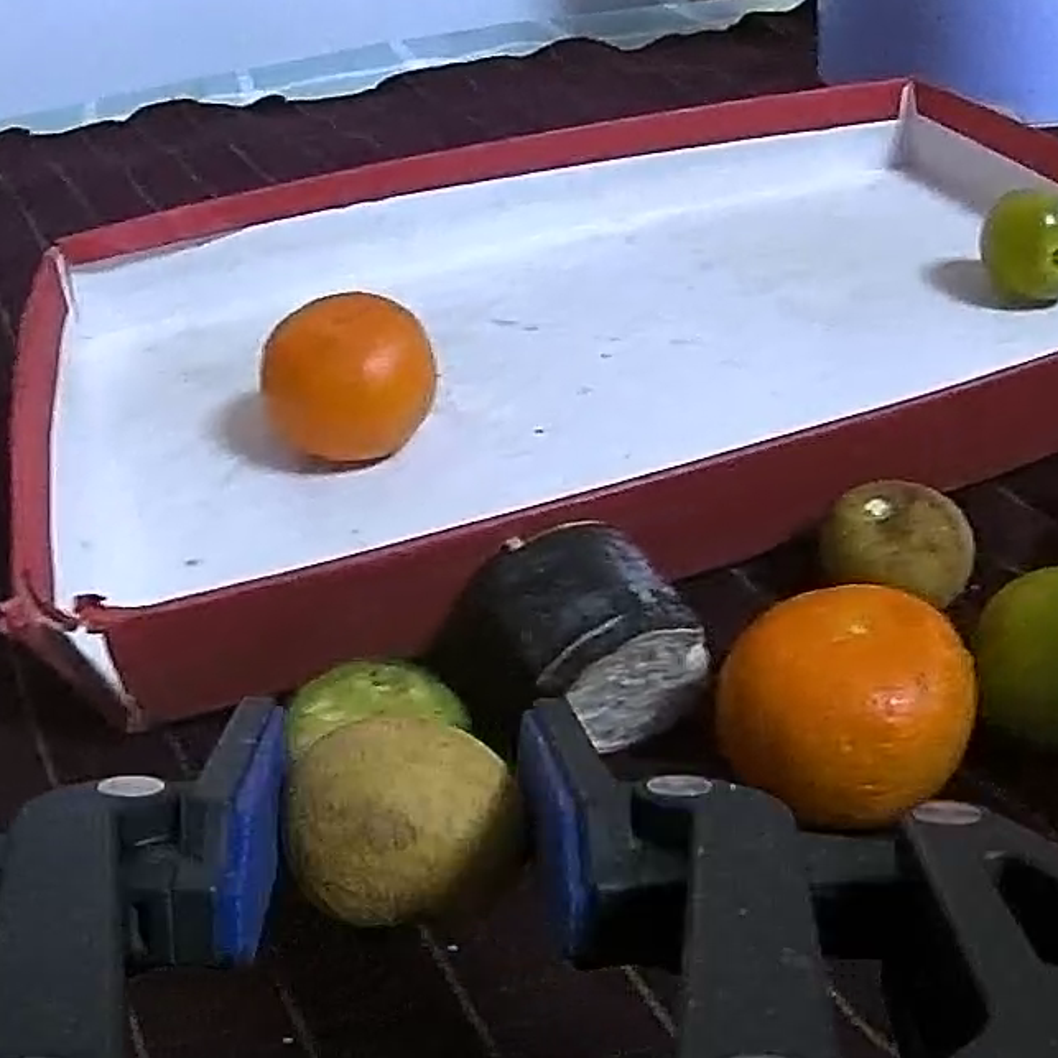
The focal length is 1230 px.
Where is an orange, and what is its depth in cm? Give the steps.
Location: (346, 380)
Edges: (262, 402), (436, 358)
Apparent size = √((436 - 262)² + (402 - 358)²) = 179 px
Actual size ≈ 4.2 cm
Distance from the camera = focal length × actual size / apparent size = 1230 × 4.2 / 179 = 28.9 cm
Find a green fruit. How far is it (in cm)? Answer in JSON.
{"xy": [1034, 249], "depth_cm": 31.3}
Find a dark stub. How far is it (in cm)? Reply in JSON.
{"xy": [589, 632], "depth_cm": 19.7}
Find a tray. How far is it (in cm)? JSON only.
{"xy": [631, 517], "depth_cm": 22.6}
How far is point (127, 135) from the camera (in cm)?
57.8
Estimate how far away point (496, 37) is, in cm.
68.3
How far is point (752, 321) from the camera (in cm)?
33.5
